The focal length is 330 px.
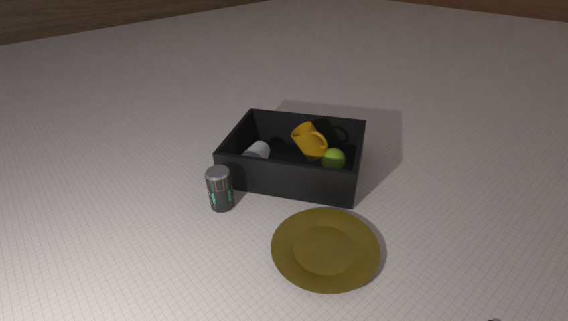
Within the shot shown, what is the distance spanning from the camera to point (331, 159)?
987 mm

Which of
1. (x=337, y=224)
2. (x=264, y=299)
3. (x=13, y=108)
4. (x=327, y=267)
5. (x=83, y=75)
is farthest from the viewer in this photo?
(x=83, y=75)

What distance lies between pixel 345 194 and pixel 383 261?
19.6 cm

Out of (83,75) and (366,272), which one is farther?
(83,75)

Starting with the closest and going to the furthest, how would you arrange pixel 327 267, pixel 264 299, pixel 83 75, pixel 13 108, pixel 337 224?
pixel 264 299 < pixel 327 267 < pixel 337 224 < pixel 13 108 < pixel 83 75

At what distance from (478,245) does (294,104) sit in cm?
90.9

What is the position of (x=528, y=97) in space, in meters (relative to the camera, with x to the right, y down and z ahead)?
(1.068, -0.274, 1.443)

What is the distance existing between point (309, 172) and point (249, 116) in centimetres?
36.7

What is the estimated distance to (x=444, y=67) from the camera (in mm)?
1782

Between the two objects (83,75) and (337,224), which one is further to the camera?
(83,75)

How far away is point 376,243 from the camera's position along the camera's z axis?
0.78 meters

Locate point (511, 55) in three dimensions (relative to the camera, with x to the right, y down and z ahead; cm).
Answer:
(132.8, -61.6, 192.5)

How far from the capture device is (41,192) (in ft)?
3.26

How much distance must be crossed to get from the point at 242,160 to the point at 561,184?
924 mm

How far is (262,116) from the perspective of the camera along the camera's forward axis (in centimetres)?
114.9

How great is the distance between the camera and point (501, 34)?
2299mm

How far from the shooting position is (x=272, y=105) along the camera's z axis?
4.754 feet

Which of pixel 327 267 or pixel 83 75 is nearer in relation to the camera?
pixel 327 267

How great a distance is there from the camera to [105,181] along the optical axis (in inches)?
40.59

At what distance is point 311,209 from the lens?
87.7cm

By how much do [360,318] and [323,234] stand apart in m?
0.22

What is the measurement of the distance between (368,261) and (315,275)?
125 millimetres

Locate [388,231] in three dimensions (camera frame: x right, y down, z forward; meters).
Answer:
(0.263, 0.179, 0.826)
